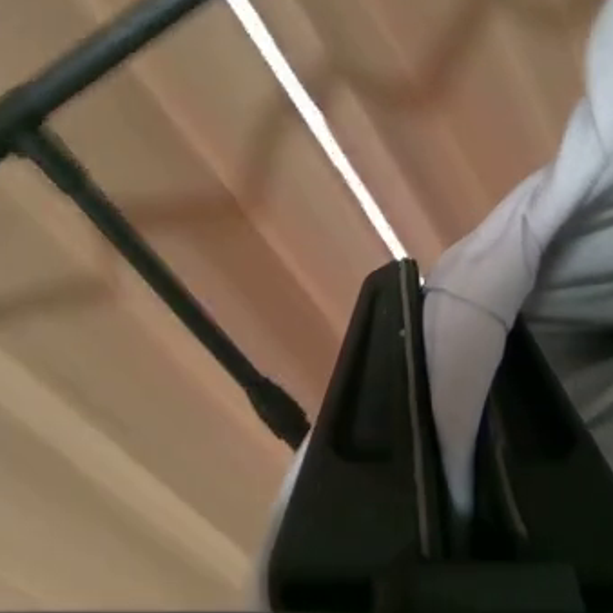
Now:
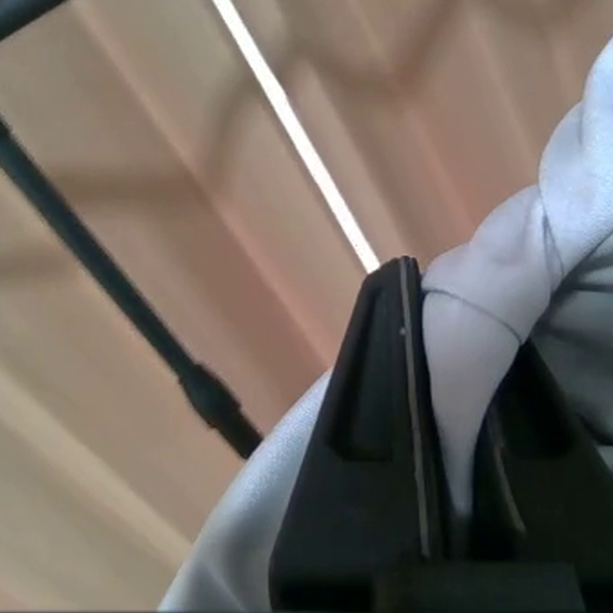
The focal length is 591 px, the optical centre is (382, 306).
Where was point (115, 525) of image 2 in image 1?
[171, 534]
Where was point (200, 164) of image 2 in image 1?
[239, 183]
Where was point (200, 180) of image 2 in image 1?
[238, 198]
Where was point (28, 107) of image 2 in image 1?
[73, 142]
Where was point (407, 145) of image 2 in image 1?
[437, 150]
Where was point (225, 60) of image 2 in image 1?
[261, 82]
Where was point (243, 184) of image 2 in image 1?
[282, 199]
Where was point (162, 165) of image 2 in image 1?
[204, 187]
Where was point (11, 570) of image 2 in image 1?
[74, 585]
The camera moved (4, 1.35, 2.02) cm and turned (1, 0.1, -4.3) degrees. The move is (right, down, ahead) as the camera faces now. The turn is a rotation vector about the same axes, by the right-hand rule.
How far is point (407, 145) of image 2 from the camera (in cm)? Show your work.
Same point in image 1: (437, 150)
Lens distortion: small
Corrected for the turn = (437, 150) rotated by (-1, -0.1, 4.3) degrees = (447, 165)
Shift in x = 447 - 407 = 40 px
Pixels from centre = 447 - 382 = 65 px
Depth = (focal length · move right - pixels from centre · move ahead) / shift = (591 · 4 - 65 · 2.02) / 40 = (2364 - 131.3) / 40 = 2232.7 / 40 = 55.8 cm
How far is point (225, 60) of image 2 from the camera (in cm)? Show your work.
Same point in image 1: (261, 82)
Lens distortion: small
Corrected for the turn = (261, 82) rotated by (-1, -0.1, 4.3) degrees = (277, 85)
Shift in x = 277 - 225 = 52 px
Pixels from centre = 277 - 382 = -105 px
Depth = (focal length · move right - pixels from centre · move ahead) / shift = (591 · 4 - (-105) · 2.02) / 52 = (2364 - (-212.1)) / 52 = 2576.1 / 52 = 49.5 cm
